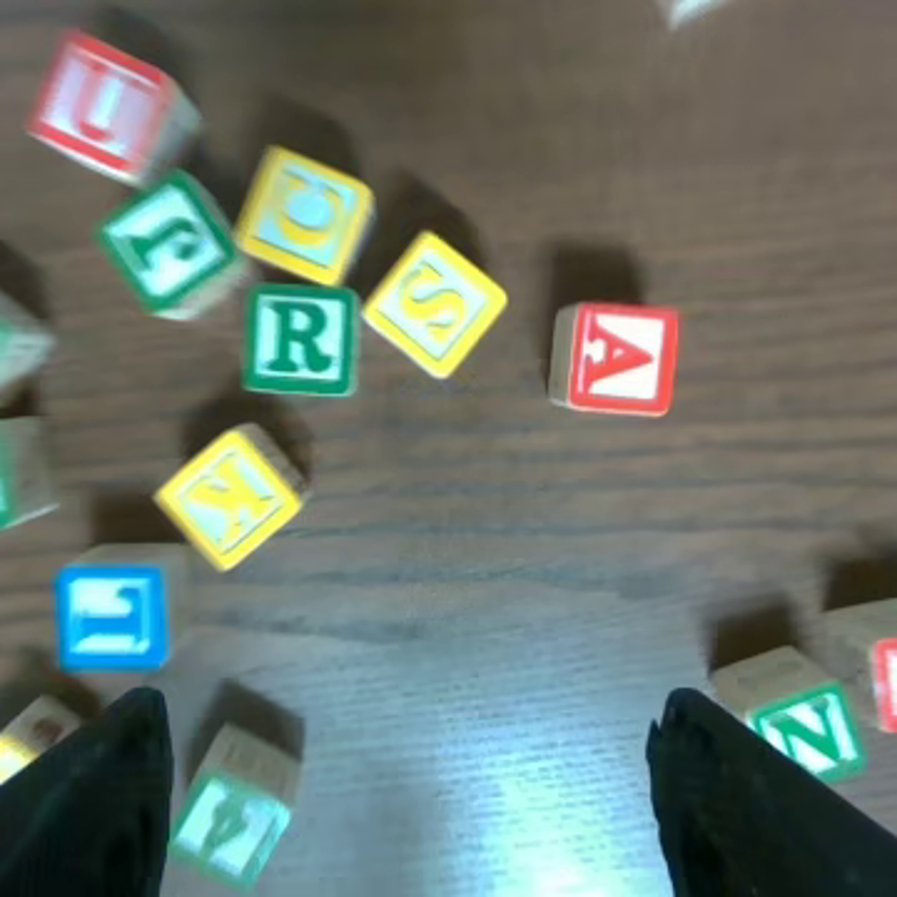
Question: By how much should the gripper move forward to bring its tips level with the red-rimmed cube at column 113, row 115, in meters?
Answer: 0.165

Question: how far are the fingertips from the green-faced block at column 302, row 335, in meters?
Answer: 0.147

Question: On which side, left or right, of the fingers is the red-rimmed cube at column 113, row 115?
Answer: left

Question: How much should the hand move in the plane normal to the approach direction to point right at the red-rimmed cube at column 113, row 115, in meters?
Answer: 0.078 left and 0.057 up

